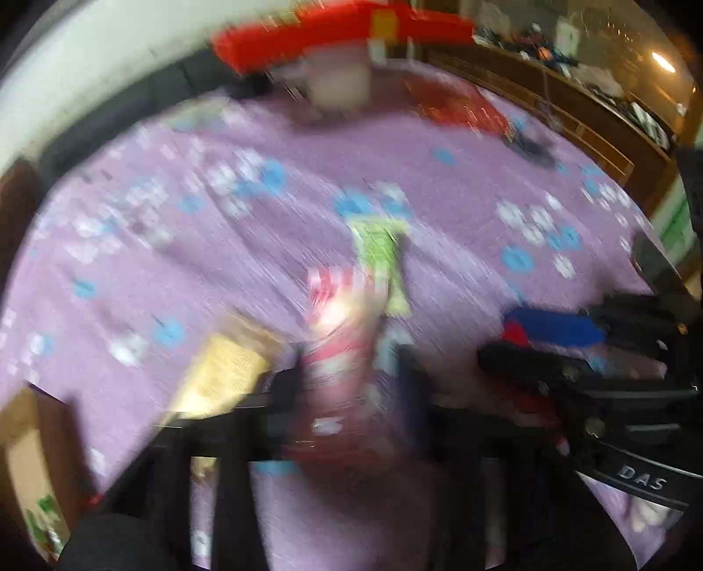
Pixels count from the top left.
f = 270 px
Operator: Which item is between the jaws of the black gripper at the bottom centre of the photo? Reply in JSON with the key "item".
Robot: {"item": "pink and white packet"}
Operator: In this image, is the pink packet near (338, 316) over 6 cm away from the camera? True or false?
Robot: True
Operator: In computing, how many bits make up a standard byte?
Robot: Eight bits
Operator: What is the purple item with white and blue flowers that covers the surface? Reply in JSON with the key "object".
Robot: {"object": "tablecloth"}
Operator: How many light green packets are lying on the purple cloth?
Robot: One
